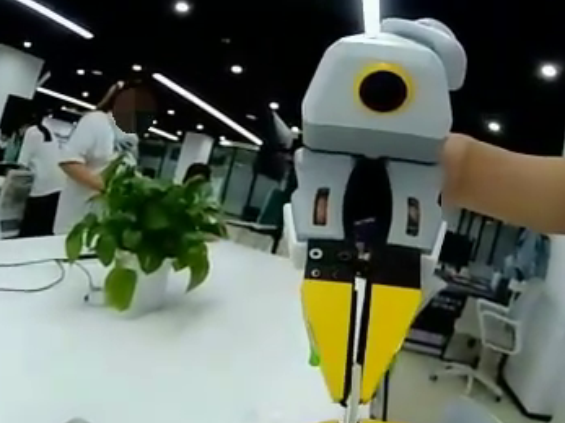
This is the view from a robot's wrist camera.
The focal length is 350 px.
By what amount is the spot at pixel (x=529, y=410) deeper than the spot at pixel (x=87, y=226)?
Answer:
101 centimeters
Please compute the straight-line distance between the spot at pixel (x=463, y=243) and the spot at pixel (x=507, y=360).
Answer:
127 centimeters
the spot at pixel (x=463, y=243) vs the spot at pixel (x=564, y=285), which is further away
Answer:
the spot at pixel (x=463, y=243)
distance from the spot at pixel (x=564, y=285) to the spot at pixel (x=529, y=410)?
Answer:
96 centimeters
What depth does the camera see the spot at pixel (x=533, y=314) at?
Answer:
206 centimeters
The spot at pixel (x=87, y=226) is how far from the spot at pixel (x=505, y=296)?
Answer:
292 centimeters
